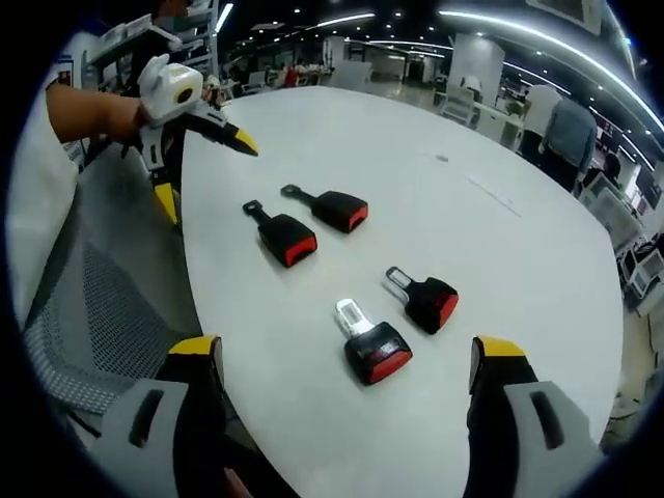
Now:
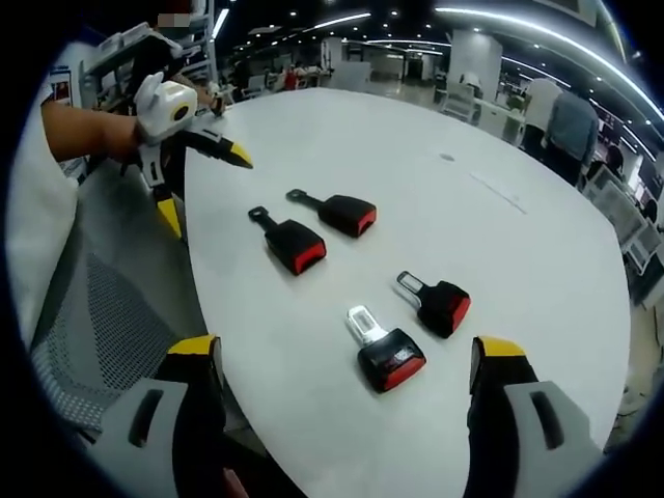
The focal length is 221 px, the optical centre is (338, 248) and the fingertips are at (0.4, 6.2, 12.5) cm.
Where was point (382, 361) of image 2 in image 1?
[368, 353]
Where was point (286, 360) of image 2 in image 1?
[275, 352]
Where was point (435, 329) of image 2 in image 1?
[422, 324]
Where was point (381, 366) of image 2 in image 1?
[367, 358]
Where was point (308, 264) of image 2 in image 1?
[299, 257]
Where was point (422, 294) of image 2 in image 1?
[410, 289]
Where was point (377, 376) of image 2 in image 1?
[363, 368]
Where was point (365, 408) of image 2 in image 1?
[352, 401]
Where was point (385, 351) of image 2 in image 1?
[371, 343]
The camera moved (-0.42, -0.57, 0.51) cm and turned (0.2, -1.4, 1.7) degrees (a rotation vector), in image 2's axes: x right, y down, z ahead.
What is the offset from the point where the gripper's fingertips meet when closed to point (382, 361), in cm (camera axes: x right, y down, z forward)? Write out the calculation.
Same point in image 1: (368, 353)
Lens distortion: too large to triangulate
Depth ≈ 16.5 cm
Right of the camera ≈ 3.7 cm
Down from the camera ≈ 9.4 cm
Offset = (right, down, depth) - fingertips = (3.7, 9.4, 16.5) - (0.4, 6.2, 12.5) = (3.3, 3.2, 4.0) cm
If I closed now, would that point be between the fingertips? no
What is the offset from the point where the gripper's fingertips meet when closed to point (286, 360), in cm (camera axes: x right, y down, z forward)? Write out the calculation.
Same point in image 1: (275, 352)
Lens distortion: too large to triangulate
Depth ≈ 18.9 cm
Right of the camera ≈ -5.0 cm
Down from the camera ≈ 10.8 cm
Offset = (right, down, depth) - fingertips = (-5.0, 10.8, 18.9) - (0.4, 6.2, 12.5) = (-5.4, 4.6, 6.4) cm
If I closed now, would that point be between the fingertips? no
